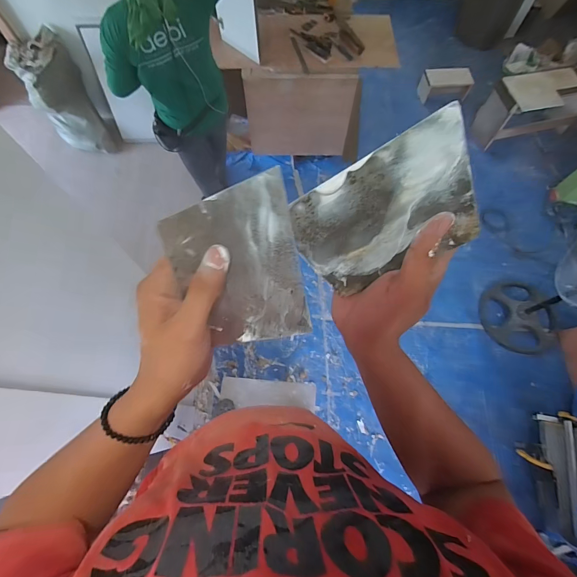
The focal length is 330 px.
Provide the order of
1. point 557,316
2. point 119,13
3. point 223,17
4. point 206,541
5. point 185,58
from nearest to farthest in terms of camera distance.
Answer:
point 206,541
point 119,13
point 185,58
point 223,17
point 557,316

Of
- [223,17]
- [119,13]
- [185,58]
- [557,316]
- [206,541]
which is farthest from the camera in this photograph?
[557,316]

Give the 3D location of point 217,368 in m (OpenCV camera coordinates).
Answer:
(-0.422, 0.470, 1.967)

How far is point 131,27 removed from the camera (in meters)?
1.18

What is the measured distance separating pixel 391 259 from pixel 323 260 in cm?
5.5

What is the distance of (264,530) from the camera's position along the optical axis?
24.1cm

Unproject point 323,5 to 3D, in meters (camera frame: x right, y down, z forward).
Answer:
(0.199, -1.629, 1.910)

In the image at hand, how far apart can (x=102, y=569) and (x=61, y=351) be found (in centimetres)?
45.1

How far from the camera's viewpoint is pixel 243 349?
2.01 m

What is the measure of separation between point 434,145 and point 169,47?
1.43 m

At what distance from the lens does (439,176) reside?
232 mm

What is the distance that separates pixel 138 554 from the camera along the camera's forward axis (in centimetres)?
22.5

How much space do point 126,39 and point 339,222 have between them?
142.8 cm

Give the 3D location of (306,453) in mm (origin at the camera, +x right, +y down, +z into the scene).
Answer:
(19, 180, 366)

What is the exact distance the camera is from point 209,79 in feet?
4.90

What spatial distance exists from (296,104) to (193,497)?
7.013 ft

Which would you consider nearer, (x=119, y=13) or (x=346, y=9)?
(x=119, y=13)

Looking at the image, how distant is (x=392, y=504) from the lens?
294mm

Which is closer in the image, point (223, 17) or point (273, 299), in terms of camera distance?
point (273, 299)

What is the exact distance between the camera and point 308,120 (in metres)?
2.06

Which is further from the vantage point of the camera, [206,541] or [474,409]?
[474,409]

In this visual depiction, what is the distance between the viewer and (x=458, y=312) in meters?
2.04

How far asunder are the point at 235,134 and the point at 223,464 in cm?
253.0
